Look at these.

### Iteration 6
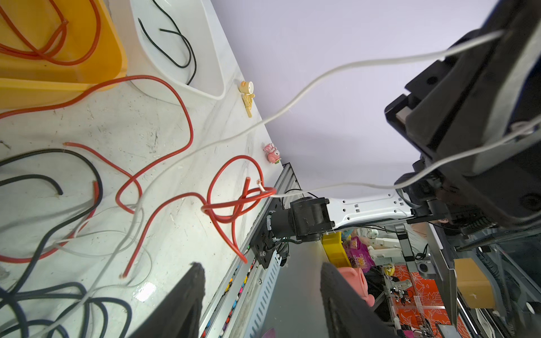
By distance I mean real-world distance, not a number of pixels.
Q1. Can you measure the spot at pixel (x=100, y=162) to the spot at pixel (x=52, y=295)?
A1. approx. 11.9 cm

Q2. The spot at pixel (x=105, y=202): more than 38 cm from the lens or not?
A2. no

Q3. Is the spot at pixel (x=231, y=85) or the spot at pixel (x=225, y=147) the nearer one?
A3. the spot at pixel (x=225, y=147)


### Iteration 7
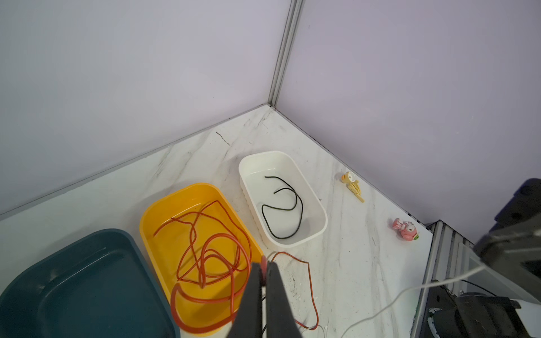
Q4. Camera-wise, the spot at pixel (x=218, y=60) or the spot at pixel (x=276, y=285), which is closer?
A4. the spot at pixel (x=276, y=285)

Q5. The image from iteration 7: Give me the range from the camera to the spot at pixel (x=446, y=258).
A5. approx. 52.8 cm

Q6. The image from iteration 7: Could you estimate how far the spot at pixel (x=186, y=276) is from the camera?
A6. approx. 36.7 cm


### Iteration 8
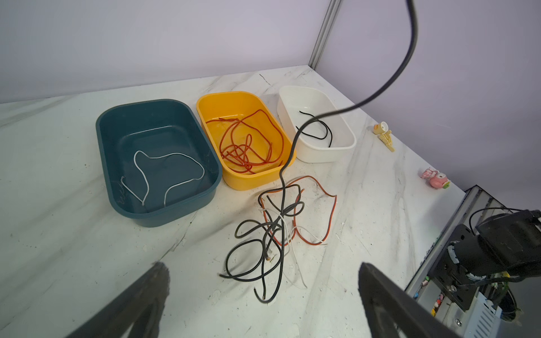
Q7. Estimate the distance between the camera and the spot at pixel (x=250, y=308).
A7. approx. 27.9 cm

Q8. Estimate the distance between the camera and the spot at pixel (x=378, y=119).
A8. approx. 75.0 cm

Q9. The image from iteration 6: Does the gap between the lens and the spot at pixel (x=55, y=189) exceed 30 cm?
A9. no

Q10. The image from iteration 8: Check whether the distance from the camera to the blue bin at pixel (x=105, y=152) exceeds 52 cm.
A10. no


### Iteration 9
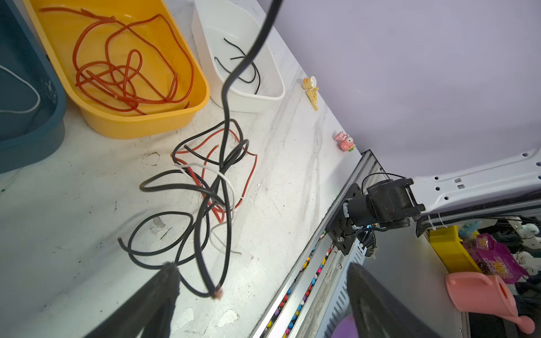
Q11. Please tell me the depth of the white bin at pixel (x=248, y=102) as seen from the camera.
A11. approx. 36.5 cm

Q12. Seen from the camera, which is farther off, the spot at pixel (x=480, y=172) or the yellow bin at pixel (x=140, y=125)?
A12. the spot at pixel (x=480, y=172)


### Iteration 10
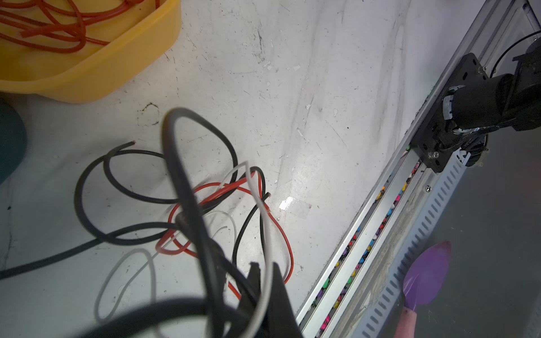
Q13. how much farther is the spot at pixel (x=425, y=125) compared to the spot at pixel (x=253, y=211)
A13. approx. 7.5 cm

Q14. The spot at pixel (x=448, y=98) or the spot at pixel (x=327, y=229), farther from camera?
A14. the spot at pixel (x=448, y=98)

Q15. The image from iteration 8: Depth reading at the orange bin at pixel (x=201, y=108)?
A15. approx. 44.7 cm

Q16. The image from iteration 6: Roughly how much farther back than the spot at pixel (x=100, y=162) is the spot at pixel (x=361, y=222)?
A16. approx. 20.3 cm

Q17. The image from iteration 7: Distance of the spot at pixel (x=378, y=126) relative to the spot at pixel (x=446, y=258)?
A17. approx. 39.5 cm

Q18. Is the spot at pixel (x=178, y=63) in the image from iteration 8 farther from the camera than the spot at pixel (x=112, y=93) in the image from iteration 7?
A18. yes

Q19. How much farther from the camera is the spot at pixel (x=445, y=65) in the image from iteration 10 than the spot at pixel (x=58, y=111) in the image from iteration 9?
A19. 13.4 cm

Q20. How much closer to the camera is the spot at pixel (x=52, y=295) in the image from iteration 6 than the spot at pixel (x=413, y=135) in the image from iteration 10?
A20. 13.8 cm

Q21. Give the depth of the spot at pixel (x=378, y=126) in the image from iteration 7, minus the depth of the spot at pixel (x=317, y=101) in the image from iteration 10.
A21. 36.9 cm

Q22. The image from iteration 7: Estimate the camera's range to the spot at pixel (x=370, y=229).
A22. approx. 53.1 cm

